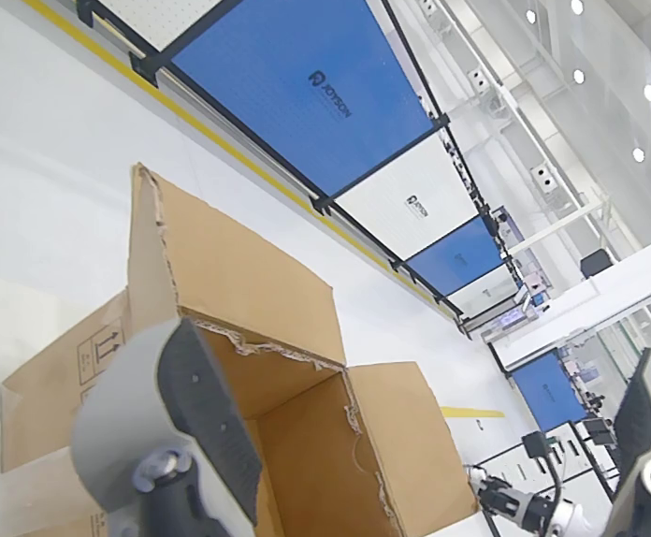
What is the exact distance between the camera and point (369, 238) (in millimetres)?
3852

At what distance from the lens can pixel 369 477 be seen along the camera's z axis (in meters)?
0.497

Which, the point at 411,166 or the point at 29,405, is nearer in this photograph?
the point at 29,405

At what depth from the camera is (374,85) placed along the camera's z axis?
2697 mm

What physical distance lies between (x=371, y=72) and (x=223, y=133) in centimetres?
88.4

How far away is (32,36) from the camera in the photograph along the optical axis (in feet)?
5.896

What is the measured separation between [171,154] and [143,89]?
345 millimetres

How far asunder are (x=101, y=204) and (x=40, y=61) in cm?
56.8

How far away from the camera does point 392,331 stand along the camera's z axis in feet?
10.941

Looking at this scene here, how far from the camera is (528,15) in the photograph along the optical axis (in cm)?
731.2

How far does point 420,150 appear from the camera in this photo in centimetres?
320.2

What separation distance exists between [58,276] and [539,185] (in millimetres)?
7088

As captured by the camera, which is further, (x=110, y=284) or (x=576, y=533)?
(x=110, y=284)

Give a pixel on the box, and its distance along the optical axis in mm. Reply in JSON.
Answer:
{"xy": [322, 435], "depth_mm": 549}

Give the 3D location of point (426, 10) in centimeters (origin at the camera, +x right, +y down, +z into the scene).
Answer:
(163.4, -417.0, 754.0)

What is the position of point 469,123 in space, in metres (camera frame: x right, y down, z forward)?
(2.320, -2.381, 7.302)

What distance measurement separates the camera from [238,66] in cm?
242.4
